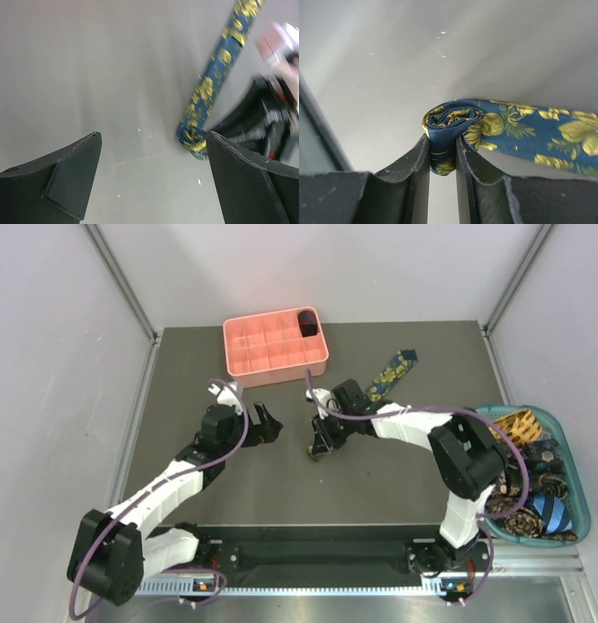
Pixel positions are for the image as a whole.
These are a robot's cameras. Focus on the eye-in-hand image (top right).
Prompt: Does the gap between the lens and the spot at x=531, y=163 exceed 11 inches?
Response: No

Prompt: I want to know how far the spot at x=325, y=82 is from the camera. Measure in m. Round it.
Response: Approx. 0.27 metres

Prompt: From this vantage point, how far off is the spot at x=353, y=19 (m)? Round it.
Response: Approx. 0.22 metres

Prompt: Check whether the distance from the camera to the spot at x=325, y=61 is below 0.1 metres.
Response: No

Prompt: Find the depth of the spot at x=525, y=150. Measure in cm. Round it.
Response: Approx. 14 centimetres

